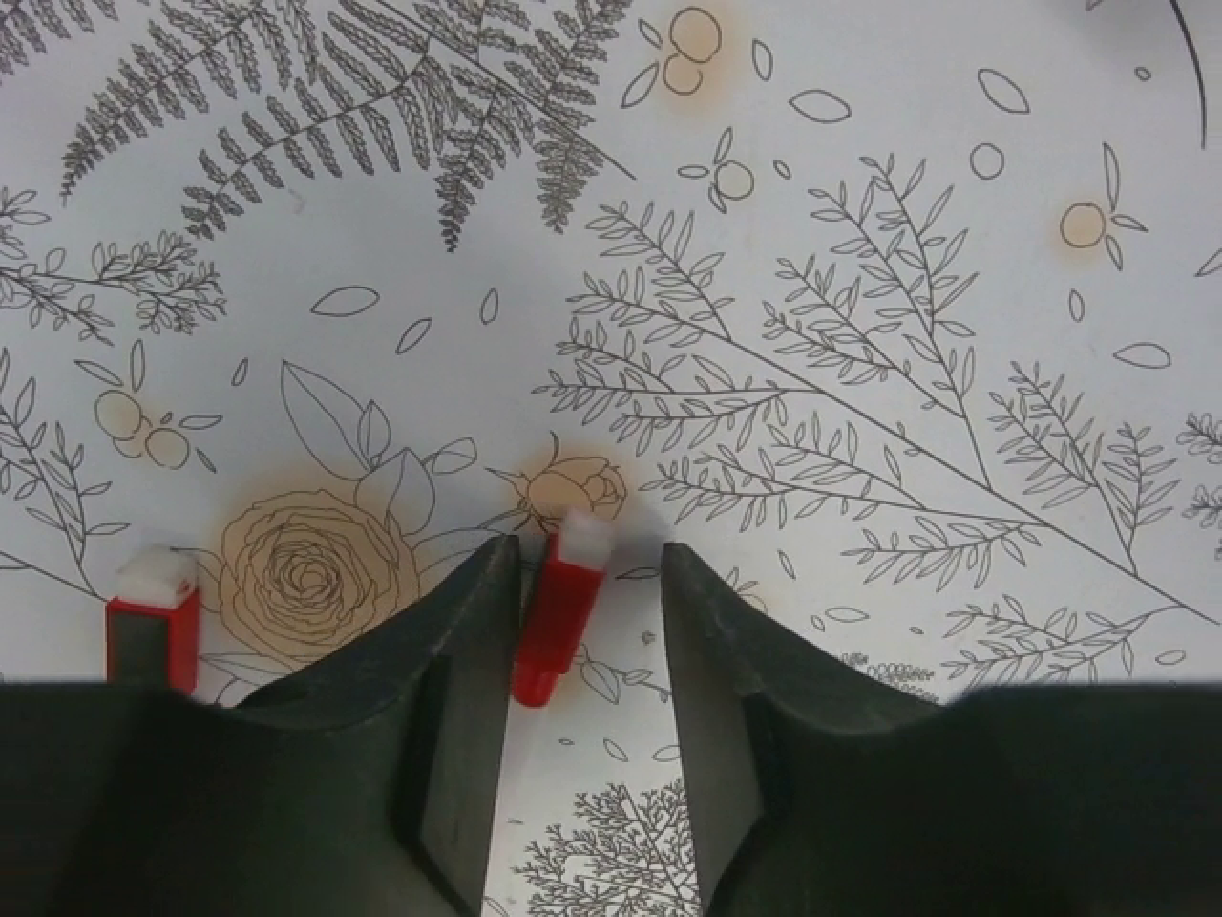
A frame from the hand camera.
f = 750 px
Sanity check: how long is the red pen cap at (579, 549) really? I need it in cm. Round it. Maybe 4 centimetres.
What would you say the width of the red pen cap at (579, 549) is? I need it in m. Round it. It's about 0.01 metres across.
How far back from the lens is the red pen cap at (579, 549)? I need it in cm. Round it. 15 centimetres, roughly.
